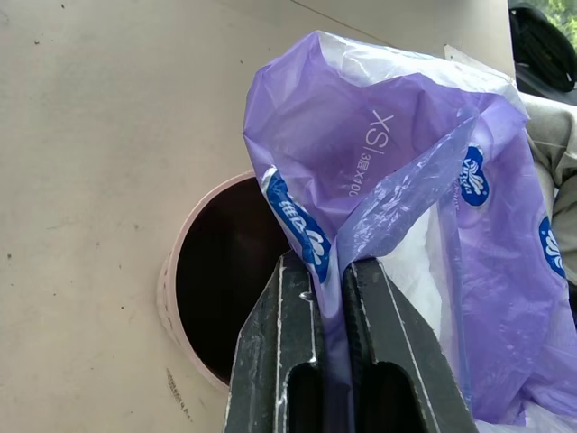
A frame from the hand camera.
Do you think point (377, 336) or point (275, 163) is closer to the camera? point (377, 336)
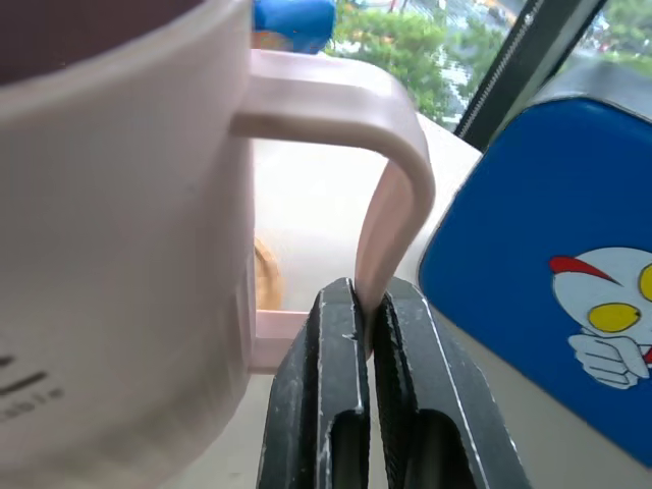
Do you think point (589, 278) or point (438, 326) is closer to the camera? point (438, 326)
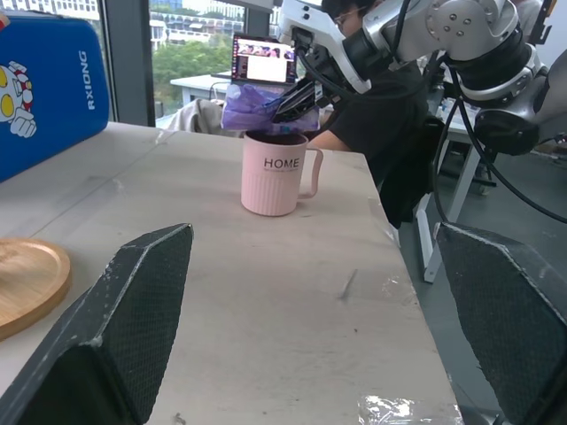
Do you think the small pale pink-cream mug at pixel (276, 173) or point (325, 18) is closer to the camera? point (325, 18)
